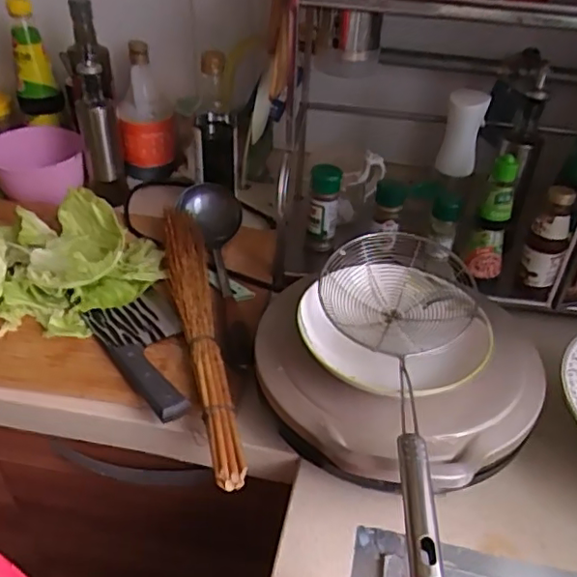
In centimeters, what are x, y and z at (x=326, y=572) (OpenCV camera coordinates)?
(3.1, 23.5, 48.6)

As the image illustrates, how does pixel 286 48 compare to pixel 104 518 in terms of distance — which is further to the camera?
pixel 104 518

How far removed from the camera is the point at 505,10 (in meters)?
0.593

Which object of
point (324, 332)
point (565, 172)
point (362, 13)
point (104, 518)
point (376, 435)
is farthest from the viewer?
point (104, 518)

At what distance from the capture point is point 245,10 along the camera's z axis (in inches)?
37.17

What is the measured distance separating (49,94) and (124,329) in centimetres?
53.9

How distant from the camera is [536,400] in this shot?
53.1cm

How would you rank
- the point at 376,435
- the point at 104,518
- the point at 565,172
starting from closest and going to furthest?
1. the point at 376,435
2. the point at 565,172
3. the point at 104,518

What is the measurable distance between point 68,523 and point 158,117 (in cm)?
63.4

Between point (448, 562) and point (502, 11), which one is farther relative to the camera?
point (502, 11)

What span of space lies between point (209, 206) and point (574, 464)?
556 mm

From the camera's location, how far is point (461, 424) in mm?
513

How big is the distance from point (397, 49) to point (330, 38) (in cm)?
13.6

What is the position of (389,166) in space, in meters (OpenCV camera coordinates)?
(0.169, -0.203, 0.990)

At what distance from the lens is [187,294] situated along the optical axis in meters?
0.699

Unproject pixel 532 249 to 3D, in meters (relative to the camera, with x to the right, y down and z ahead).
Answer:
(0.302, -0.048, 0.732)

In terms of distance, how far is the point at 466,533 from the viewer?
0.520 m

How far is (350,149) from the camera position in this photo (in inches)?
37.53

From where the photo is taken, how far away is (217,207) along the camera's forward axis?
83.9 cm

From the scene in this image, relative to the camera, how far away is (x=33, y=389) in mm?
634

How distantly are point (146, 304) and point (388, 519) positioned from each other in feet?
1.245

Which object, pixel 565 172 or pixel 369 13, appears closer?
pixel 369 13

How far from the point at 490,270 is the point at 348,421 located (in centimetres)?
35.5
